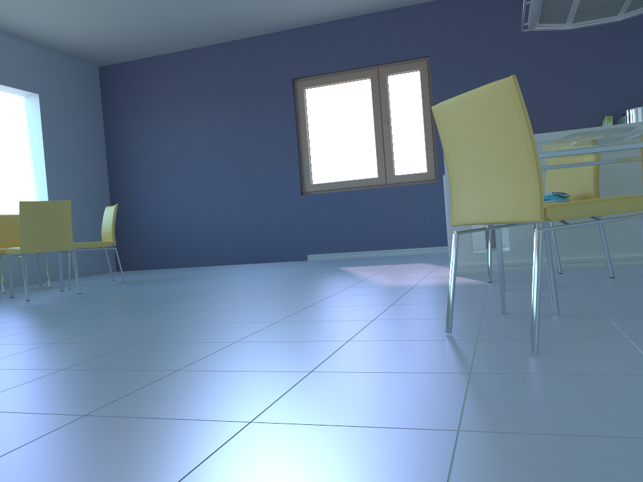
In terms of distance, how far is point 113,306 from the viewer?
3153 mm

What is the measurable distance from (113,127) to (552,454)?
22.3 ft

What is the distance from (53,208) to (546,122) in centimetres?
432

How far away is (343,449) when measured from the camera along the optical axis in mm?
903

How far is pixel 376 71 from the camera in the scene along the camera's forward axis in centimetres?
576

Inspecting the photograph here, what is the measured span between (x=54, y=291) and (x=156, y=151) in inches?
99.2

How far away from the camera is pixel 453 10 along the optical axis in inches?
215

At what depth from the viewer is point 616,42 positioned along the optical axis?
5025 mm

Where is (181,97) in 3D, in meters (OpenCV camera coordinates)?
(-1.62, -1.66, 6.44)

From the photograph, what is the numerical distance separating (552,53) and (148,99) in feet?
14.5

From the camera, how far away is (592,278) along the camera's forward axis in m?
2.77

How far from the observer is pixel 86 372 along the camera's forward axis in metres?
1.58

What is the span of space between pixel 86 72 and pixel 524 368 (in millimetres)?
6600

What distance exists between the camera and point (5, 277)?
5.33 m

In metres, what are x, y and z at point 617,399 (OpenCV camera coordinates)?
(0.55, 0.29, 1.03)

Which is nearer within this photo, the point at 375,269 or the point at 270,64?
the point at 375,269

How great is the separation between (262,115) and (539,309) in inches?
202

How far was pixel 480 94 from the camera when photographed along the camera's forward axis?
4.80ft

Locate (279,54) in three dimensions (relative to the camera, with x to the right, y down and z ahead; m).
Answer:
(-0.46, -2.02, 6.04)

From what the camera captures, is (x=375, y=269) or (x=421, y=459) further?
(x=375, y=269)

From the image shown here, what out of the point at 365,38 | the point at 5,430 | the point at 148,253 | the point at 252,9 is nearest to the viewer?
the point at 5,430

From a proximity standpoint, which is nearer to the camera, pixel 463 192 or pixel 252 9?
pixel 463 192

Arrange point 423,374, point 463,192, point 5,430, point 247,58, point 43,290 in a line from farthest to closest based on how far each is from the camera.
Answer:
point 247,58 → point 43,290 → point 463,192 → point 423,374 → point 5,430
